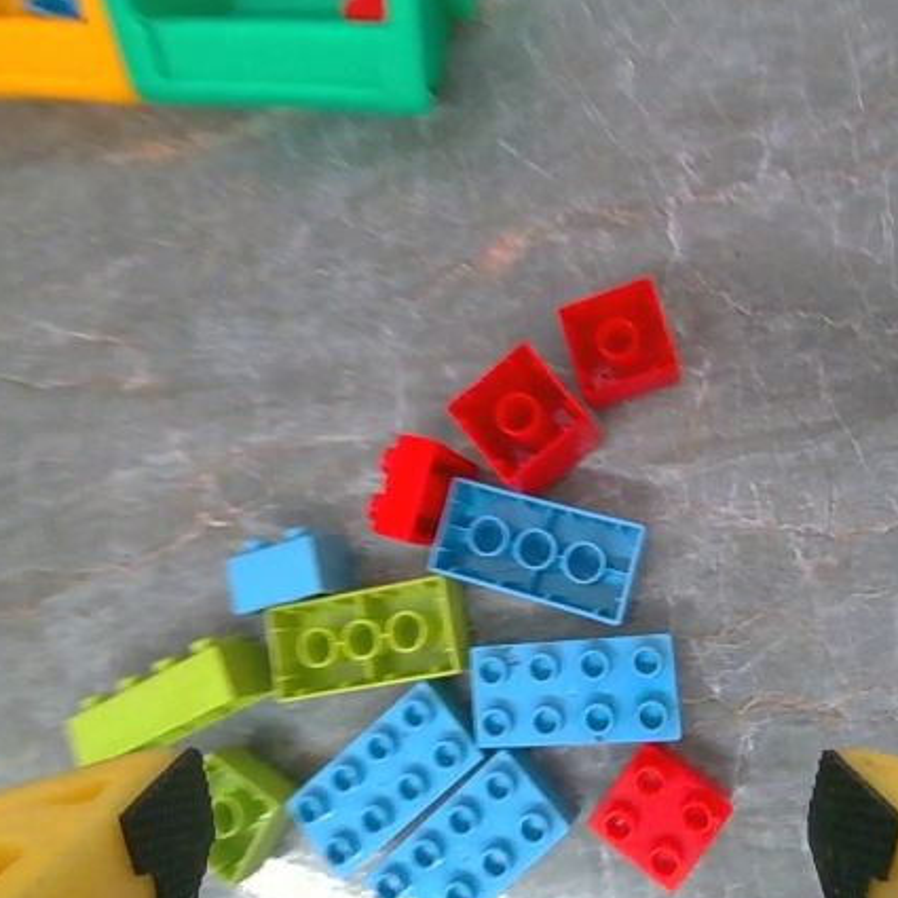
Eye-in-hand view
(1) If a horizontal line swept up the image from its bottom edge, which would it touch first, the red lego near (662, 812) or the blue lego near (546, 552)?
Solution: the red lego
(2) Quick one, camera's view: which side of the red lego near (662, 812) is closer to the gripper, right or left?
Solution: left
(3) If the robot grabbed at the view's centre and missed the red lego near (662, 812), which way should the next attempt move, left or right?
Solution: right
